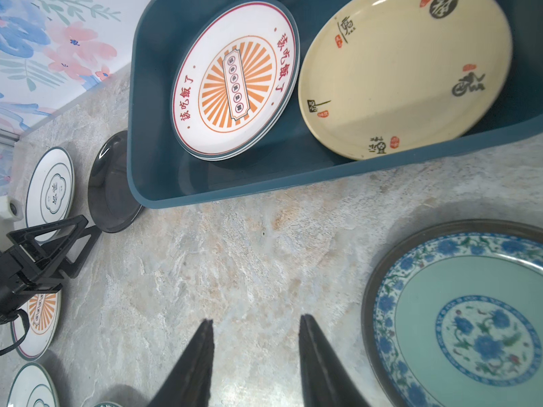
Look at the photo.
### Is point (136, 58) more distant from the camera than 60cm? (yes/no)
no

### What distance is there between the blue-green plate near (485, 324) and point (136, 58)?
~41.4cm

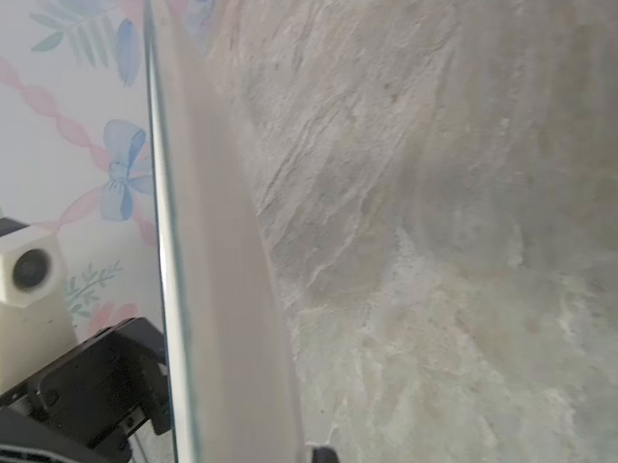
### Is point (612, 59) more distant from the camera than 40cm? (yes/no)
no

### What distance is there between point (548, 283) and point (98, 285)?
~64.3cm

